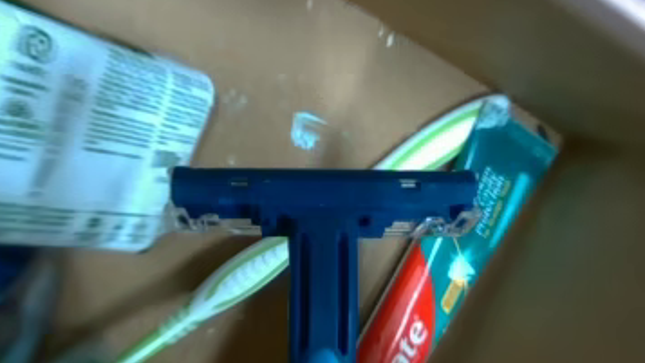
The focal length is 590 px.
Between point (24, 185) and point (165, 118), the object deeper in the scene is point (165, 118).
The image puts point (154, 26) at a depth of 179 millimeters.
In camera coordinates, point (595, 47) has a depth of 111 millimeters.
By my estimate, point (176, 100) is 155 millimeters from the camera.
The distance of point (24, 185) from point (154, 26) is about 72 millimeters.
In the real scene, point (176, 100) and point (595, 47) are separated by 99 millimeters, point to point.
